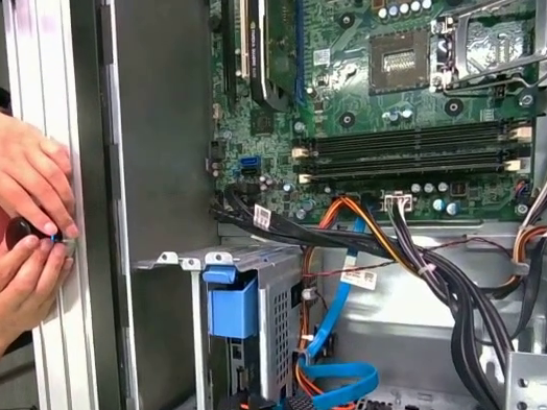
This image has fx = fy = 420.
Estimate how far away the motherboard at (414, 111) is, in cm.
31.5
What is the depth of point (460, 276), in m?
0.26
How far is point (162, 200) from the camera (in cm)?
29.3
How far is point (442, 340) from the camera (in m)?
0.33
